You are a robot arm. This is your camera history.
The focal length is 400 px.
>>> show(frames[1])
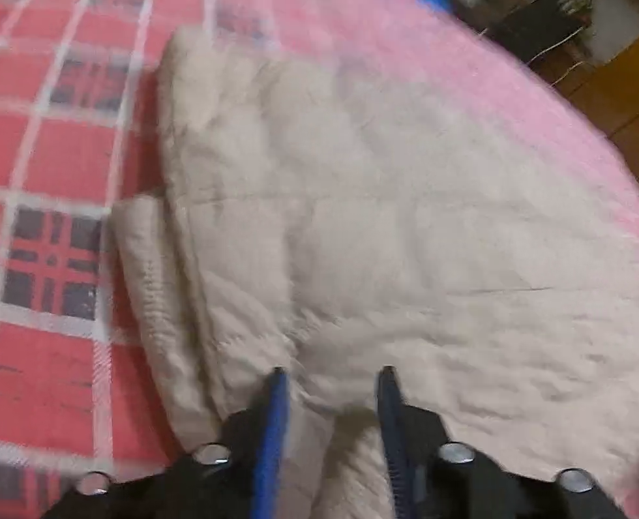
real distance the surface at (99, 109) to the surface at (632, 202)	33 inches.
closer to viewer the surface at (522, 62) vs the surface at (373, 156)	The surface at (373, 156).
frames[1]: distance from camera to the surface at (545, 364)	7 inches.
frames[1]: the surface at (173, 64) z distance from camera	6 inches.
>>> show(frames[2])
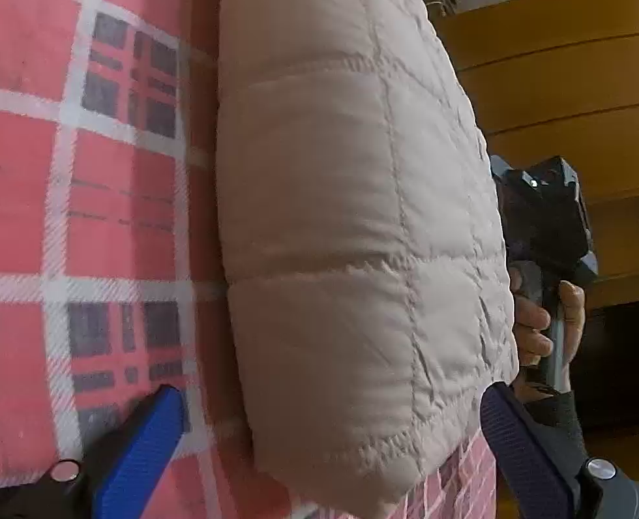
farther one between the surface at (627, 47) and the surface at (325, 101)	The surface at (627, 47).
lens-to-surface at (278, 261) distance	4 inches.
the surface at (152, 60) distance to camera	5 inches.
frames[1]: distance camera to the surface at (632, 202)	23 inches.
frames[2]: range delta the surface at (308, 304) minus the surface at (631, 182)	-42 inches.
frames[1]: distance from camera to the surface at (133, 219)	5 inches.
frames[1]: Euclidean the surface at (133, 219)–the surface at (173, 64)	3 inches.
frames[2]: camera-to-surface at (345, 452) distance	4 inches.
